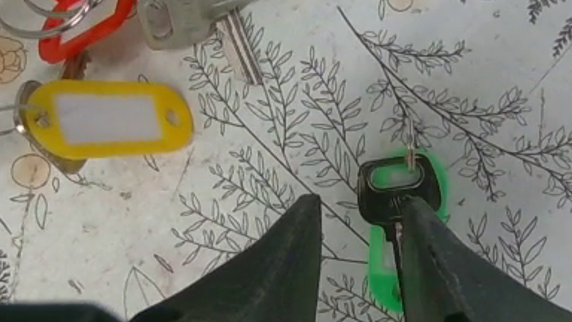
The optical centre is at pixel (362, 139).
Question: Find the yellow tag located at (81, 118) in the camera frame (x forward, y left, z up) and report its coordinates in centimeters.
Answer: (15.4, 7.5, 0.6)

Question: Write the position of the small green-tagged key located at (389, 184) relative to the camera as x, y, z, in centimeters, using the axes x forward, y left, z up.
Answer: (17.4, -0.8, -1.3)

